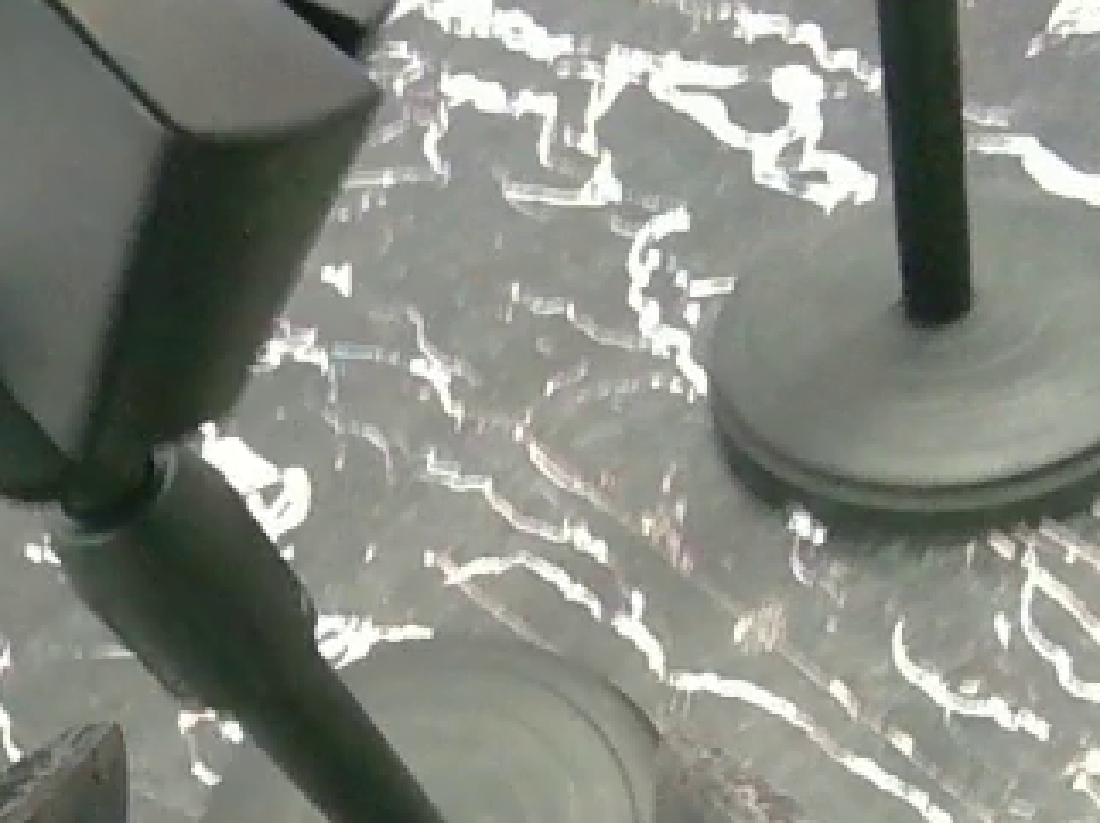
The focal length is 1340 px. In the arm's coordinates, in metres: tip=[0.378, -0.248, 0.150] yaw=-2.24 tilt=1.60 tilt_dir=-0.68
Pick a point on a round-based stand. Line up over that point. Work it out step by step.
Round-based stand: pixel (1019, 411)
Spot straight below the gripper: (388, 758)
Offset right in the image ≈ 0.112 m
Offset up in the image ≈ 0.146 m
Image right, in the arm's axes = (cos(yaw), sin(yaw)) = (cos(-2.24), sin(-2.24)) = (-0.620, -0.784)
Image up, in the arm's axes = (-sin(yaw), cos(yaw)) = (0.784, -0.620)
Move = offset right · image right + offset up · image up = 0.112 · (-0.620, -0.784) + 0.146 · (0.784, -0.620) = (0.045, -0.178) m
Target = tip + move = (0.378, -0.248) + (0.045, -0.178) = (0.423, -0.426) m
Distance to move = √(0.045² + (-0.178)²) = 0.184 m
Lined up before moving (within 0.02 m)? 0.184 ≥ 0.02, so no
